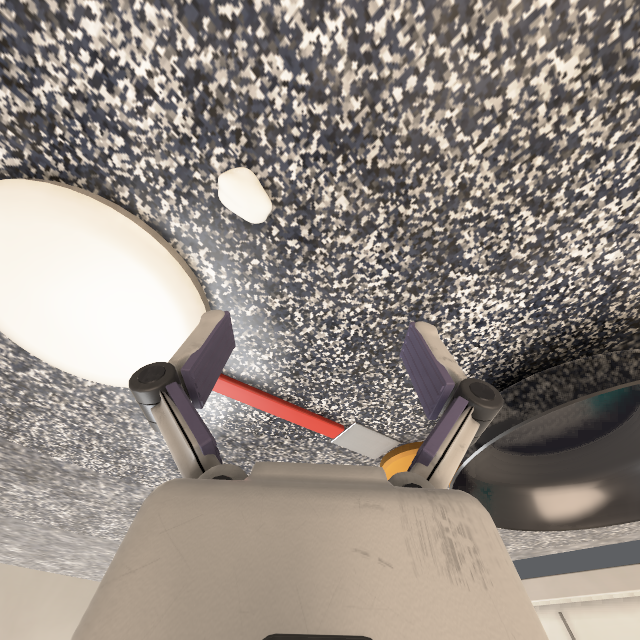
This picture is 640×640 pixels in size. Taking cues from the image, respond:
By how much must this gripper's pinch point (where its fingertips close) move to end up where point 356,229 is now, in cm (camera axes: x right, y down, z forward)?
(2.7, -7.5, 4.2)

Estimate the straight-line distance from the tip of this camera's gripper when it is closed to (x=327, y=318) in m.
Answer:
0.086

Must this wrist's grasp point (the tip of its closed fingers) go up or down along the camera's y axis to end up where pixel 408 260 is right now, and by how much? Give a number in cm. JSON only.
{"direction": "up", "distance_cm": 5.5}

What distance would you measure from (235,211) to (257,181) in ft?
0.082

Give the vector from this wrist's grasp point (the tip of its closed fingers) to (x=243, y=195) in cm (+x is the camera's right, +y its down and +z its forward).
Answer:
(-5.0, -9.0, 2.3)

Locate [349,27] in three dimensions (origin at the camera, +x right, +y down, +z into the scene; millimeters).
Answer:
(15, -151, 124)

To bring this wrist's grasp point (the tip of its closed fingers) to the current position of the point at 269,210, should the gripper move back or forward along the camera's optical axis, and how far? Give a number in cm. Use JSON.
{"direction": "forward", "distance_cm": 3.0}

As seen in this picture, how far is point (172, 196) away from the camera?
0.552 ft

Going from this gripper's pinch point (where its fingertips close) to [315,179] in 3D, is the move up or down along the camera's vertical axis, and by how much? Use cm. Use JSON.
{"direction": "up", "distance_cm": 10.2}

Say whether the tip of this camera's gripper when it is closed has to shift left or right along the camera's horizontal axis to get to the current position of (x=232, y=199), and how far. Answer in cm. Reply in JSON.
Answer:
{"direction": "left", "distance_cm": 5.8}

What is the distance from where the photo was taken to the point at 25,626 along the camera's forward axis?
115.2 cm

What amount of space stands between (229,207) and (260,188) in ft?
0.083

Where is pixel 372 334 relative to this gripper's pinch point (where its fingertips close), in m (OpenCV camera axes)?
(0.051, 0.006, 0.095)

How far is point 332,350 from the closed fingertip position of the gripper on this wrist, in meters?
0.110

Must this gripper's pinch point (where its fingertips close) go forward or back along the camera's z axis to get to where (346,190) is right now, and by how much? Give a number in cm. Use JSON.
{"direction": "forward", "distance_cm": 2.8}

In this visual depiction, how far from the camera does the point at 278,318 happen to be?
0.730 ft

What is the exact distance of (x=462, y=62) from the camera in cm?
13.0

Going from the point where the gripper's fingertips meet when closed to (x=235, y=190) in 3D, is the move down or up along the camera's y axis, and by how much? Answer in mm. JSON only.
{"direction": "up", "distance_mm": 92}

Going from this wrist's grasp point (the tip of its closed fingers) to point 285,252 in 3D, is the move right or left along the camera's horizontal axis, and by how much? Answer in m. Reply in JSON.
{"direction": "left", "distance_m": 0.027}

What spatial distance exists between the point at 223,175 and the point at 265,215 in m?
0.034
